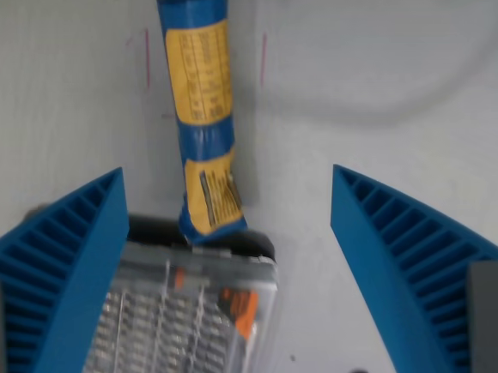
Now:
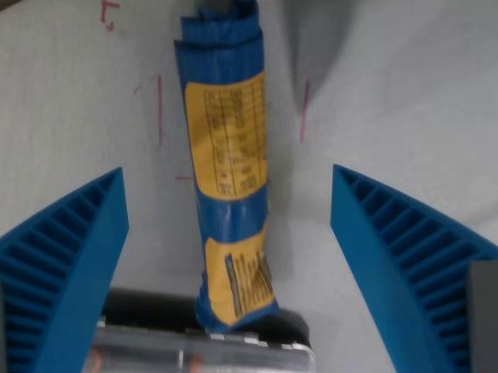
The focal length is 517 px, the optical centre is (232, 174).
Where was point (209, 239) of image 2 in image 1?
[188, 160]
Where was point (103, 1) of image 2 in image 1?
out of view
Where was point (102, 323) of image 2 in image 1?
hidden
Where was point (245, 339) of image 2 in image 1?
[221, 253]
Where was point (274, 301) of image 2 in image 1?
[242, 218]
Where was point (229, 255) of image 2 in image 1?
[203, 171]
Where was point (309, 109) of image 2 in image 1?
[267, 57]
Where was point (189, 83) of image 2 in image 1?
[168, 30]
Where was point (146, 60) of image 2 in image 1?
[135, 16]
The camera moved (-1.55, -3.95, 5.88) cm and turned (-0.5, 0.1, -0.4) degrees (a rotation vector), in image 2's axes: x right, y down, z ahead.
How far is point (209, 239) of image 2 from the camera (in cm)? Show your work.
Match in image 1: (188, 160)
Lens distortion: small
Corrected for the turn = (188, 160) rotated by (0.5, -0.1, 0.4) degrees = (187, 155)
Parallax in y = 155 − 239 = -84 px
Pixels from centre = 155 − 174 = -19 px
Depth = (focal length × move down − pixels from centre × move ahead) ÷ parallax = (517 × (-3.95) − (-19) × 5.88) ÷ (-84) = (-2042.15 − (-111.72)) ÷ (-84) = -1930.43 ÷ (-84) = 23.0 cm
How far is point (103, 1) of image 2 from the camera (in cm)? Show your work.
Match in image 1: out of view, so can't triangulate
Estimated depth ≈ 21.3 cm
